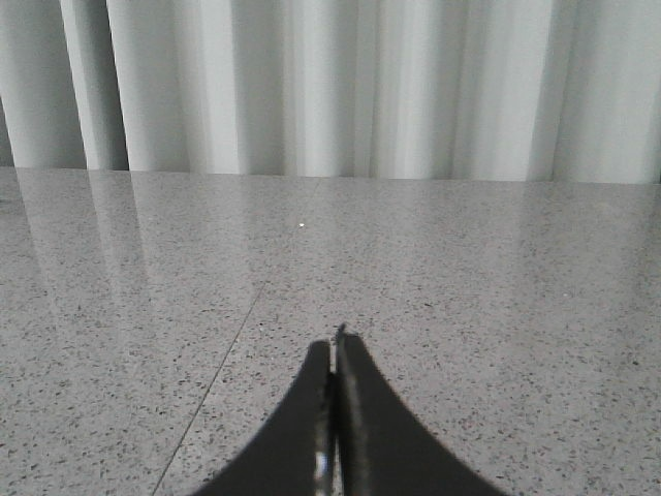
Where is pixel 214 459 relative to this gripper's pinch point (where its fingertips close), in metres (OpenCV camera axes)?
(-0.053, 0.067, 0.112)

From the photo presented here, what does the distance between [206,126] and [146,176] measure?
107 millimetres

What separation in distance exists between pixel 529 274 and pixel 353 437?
1.201 ft

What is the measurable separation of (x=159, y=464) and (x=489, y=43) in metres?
0.61

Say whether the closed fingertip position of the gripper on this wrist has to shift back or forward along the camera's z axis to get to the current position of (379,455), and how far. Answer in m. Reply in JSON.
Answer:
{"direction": "back", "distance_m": 0.047}

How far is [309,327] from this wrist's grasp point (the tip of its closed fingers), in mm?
217

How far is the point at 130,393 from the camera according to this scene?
10.64 inches

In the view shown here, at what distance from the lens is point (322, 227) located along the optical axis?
19.94 inches

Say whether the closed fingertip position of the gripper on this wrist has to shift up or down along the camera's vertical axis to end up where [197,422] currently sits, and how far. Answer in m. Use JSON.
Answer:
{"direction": "down", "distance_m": 0.059}

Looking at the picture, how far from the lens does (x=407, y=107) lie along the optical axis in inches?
26.35

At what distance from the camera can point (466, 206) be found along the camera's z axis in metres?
0.58

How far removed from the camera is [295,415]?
0.08 metres

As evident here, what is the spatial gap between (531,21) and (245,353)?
0.54 m

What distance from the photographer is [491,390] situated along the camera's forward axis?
10.74 inches

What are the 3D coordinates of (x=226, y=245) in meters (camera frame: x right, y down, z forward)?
(-0.092, 0.009, 0.465)

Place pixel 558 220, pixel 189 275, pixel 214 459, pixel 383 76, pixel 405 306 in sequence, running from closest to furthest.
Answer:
pixel 214 459, pixel 405 306, pixel 189 275, pixel 558 220, pixel 383 76

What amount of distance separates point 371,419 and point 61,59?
79.1cm

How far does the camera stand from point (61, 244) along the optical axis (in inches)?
18.36

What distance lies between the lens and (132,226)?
20.09 inches

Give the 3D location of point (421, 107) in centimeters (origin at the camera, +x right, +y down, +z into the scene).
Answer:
(12.3, -16.7, 66.4)

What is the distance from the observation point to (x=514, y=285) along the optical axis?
1.275 ft

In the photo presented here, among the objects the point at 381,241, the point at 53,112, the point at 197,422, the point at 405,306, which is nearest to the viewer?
the point at 197,422

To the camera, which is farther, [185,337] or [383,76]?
[383,76]

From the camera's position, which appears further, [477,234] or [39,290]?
[477,234]

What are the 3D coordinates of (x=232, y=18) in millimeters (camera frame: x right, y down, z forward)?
(-117, -271, 638)

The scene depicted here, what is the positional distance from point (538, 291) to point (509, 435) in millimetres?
162
